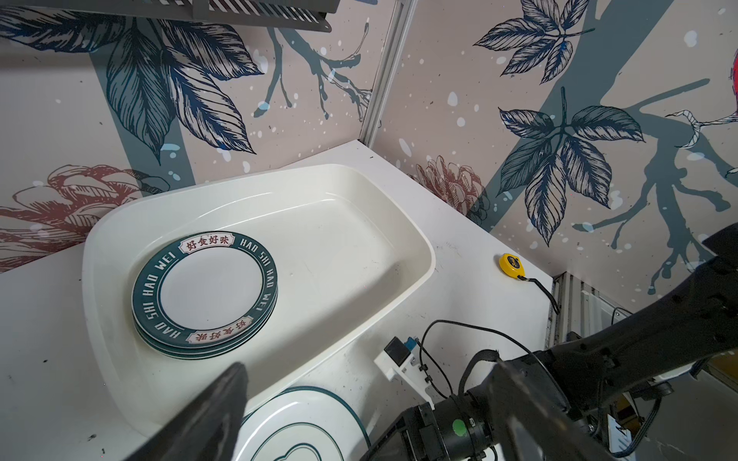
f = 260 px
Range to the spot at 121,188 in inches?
16.6 in.
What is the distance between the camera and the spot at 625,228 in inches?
23.9 in.
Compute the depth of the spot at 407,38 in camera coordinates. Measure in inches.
28.1 in.
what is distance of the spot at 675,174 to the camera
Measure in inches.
20.5 in.
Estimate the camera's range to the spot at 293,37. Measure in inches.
20.4 in.
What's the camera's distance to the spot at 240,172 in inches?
23.3 in.
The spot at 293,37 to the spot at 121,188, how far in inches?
15.8 in.
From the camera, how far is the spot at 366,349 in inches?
16.6 in.
